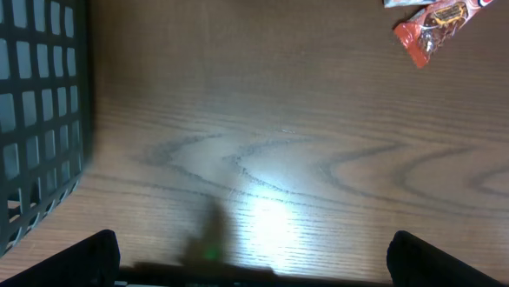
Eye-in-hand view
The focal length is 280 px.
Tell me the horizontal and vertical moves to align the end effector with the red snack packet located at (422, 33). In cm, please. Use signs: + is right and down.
[18.2, -5.0]
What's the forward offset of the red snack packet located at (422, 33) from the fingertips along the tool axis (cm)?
25.0
